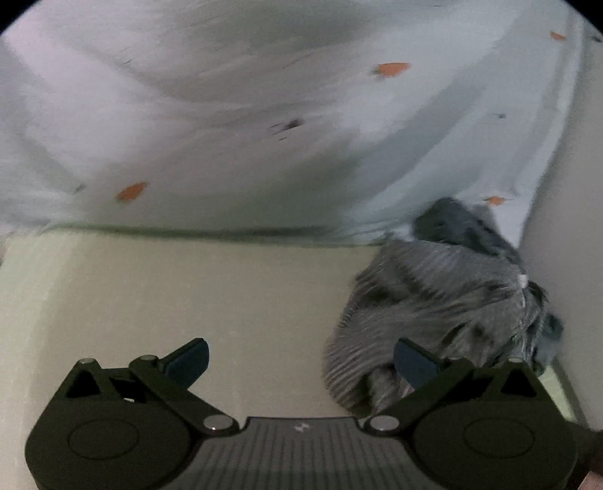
(1) From this vantage point, how far off is point (421, 143)? Measure in inches.
Solution: Approximately 18.4 in
(2) Could you figure out which of point (531, 219) and point (295, 74) is farther away?
Solution: Point (531, 219)
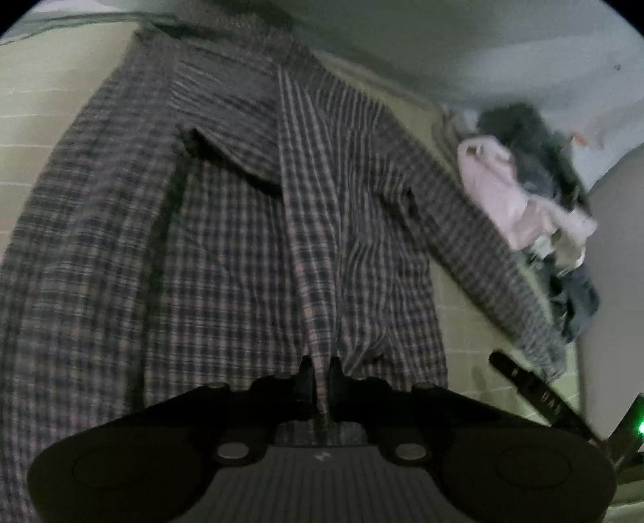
(3) From this vantage point, how far off is point (512, 182)? Measure in inches.
Solution: Approximately 15.2 in
(4) Could you figure out which of point (517, 429) and point (84, 220) is farther away?
Solution: Point (84, 220)
